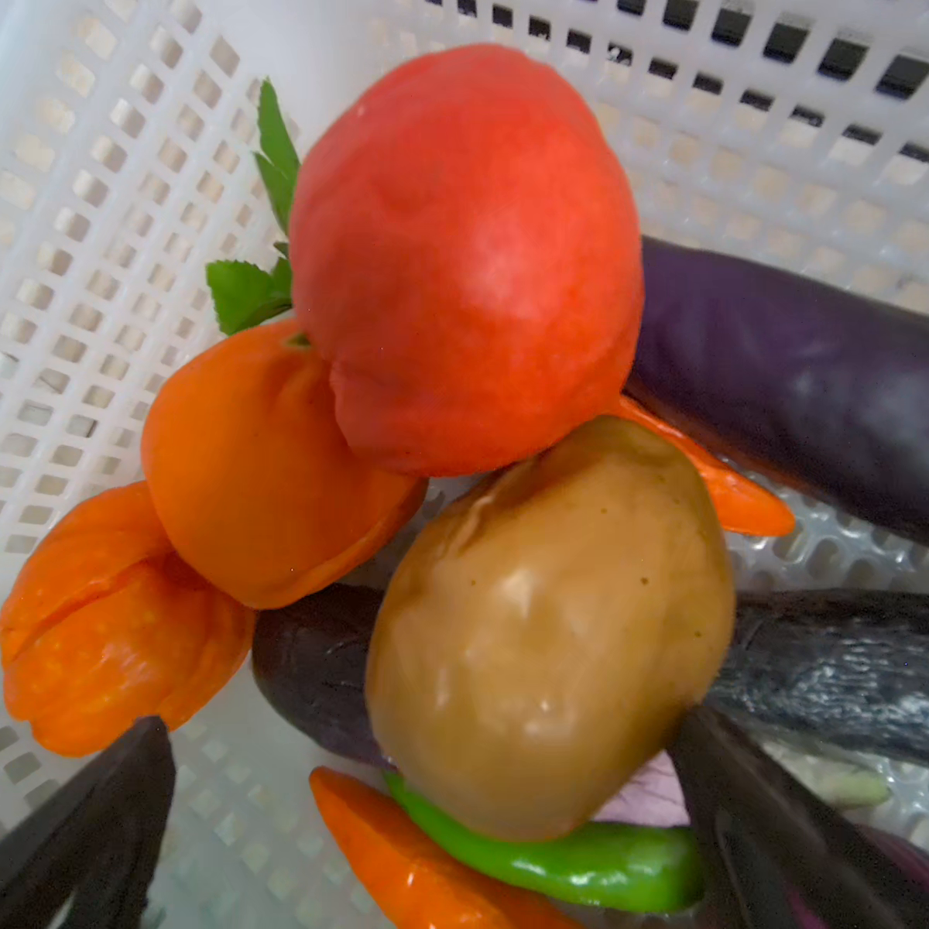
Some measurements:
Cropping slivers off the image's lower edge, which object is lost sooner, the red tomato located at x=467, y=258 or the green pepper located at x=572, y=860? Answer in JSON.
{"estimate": "the green pepper"}
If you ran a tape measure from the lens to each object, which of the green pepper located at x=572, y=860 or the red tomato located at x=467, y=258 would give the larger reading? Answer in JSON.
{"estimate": "the green pepper"}
